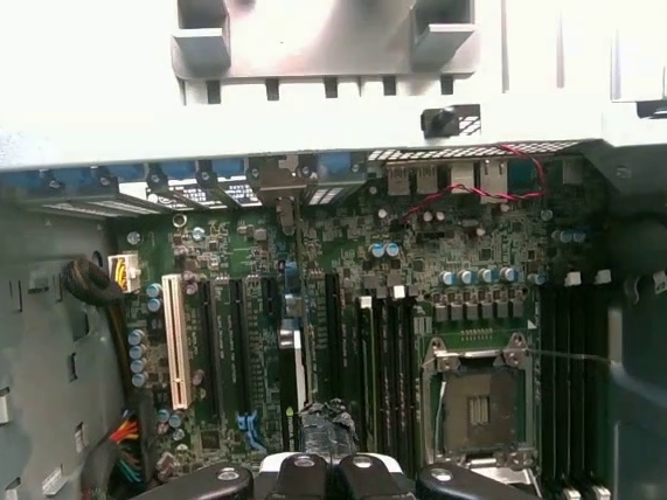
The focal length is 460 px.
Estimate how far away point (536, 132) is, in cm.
14.9
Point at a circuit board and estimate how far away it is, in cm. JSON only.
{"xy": [341, 304], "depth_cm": 30.1}
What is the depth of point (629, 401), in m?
0.297
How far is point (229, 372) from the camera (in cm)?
30.5
